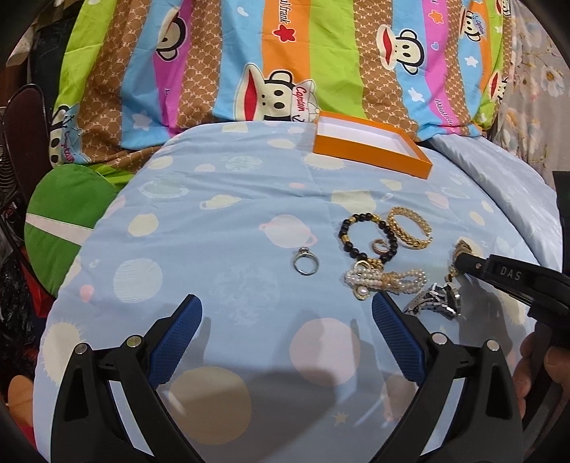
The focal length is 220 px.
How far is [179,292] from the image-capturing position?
14.5cm

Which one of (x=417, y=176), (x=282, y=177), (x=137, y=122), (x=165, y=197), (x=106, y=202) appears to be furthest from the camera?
(x=137, y=122)

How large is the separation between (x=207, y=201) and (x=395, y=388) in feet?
0.781

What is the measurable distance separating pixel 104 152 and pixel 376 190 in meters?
0.586

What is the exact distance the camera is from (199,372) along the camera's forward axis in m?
0.106

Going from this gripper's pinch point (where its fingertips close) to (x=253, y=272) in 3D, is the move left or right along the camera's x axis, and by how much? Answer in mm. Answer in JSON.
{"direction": "left", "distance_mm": 24}

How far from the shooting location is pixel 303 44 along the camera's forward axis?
434 mm

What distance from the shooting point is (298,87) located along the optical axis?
47.5cm

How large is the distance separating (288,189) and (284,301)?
138mm

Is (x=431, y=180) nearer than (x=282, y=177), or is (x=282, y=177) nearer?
(x=282, y=177)

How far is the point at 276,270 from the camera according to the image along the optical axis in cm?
16.7

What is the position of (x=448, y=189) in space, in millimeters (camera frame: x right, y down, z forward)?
(283, -72, 297)

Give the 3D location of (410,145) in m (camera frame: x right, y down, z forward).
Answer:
(0.260, -0.177, 0.373)

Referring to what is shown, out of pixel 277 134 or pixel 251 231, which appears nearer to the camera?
pixel 251 231

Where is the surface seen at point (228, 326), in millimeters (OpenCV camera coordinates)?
(-37, 62, 132)

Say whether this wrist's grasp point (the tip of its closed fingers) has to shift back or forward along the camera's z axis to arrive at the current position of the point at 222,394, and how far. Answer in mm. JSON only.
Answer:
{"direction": "back", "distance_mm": 32}

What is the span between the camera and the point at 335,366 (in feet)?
0.379

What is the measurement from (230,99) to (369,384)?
58.8 cm

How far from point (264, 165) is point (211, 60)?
442 mm

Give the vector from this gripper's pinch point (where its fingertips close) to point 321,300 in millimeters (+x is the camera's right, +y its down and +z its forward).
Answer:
(27, 15, 21)

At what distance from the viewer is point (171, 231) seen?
18.7cm

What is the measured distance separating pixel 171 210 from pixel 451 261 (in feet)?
0.985

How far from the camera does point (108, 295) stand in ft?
0.428

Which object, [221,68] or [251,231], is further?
[221,68]

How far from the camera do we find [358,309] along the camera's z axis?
0.478ft

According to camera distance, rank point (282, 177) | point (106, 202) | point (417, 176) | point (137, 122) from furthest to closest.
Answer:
1. point (137, 122)
2. point (106, 202)
3. point (417, 176)
4. point (282, 177)

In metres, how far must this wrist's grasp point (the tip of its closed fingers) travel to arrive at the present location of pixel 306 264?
0.046
